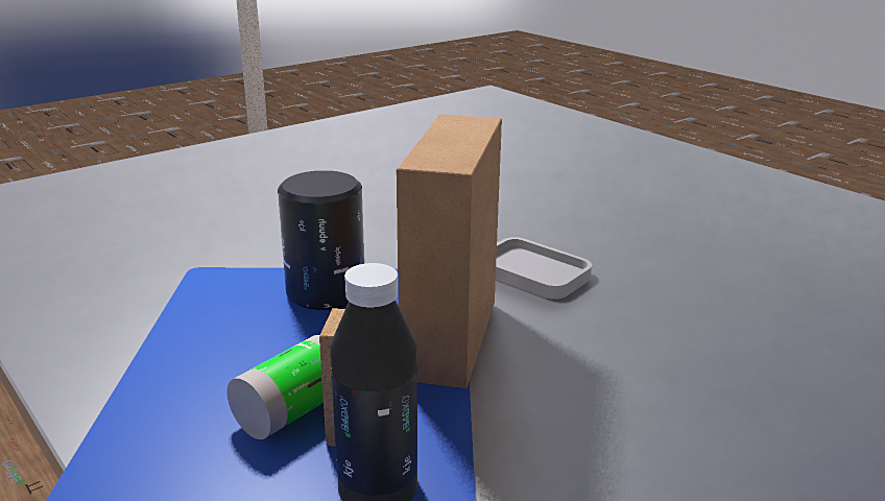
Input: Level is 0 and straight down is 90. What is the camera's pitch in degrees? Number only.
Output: 25
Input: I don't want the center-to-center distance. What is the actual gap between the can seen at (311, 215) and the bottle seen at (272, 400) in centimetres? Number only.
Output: 8.8
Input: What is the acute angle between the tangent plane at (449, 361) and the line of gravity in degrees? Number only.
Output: 0
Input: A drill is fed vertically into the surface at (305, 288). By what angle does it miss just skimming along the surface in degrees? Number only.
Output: 0
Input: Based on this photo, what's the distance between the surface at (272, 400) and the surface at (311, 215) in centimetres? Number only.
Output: 19.4
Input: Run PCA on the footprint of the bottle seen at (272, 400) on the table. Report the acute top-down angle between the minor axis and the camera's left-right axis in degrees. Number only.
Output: 39
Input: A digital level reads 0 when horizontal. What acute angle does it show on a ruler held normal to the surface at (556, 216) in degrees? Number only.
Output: 90
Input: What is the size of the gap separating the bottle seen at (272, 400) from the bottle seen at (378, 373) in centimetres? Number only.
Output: 5.4
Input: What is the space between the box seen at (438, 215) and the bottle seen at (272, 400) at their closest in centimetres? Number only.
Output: 2.2
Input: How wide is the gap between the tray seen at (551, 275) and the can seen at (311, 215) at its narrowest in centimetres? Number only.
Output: 11.6
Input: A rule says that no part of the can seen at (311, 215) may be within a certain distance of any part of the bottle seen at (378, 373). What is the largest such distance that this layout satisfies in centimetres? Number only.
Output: 21.0
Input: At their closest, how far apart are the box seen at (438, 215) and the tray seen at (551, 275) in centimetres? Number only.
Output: 4.3
